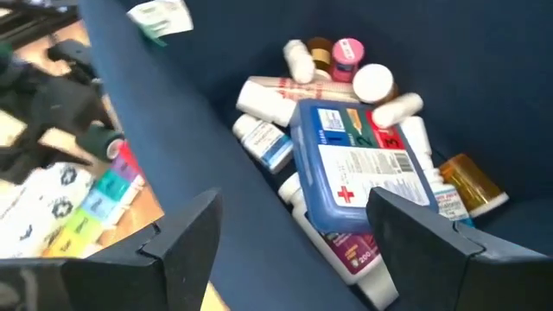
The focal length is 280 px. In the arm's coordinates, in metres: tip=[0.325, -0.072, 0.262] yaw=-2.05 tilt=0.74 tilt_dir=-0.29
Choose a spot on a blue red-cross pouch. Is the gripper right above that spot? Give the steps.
Blue red-cross pouch: pixel (353, 164)
Spot straight below the gripper: (317, 242)
Error right in the picture ≈ 0.041 m
Error up in the picture ≈ 0.075 m
Picture right, in the arm's axes = (cos(yaw), sin(yaw)) = (cos(-2.05), sin(-2.05)) = (-0.461, -0.887)
Picture up, in the arm's axes = (-sin(yaw), cos(yaw)) = (0.887, -0.461)
Move = error right · picture right + error up · picture up = 0.041 · (-0.461, -0.887) + 0.075 · (0.887, -0.461) = (0.048, -0.071) m
Target = tip + move = (0.325, -0.072) + (0.048, -0.071) = (0.373, -0.143) m
Distance to move = √(0.048² + (-0.071)²) = 0.086 m
Lined up (within 0.02 m)? 0.086 ≥ 0.02, so no
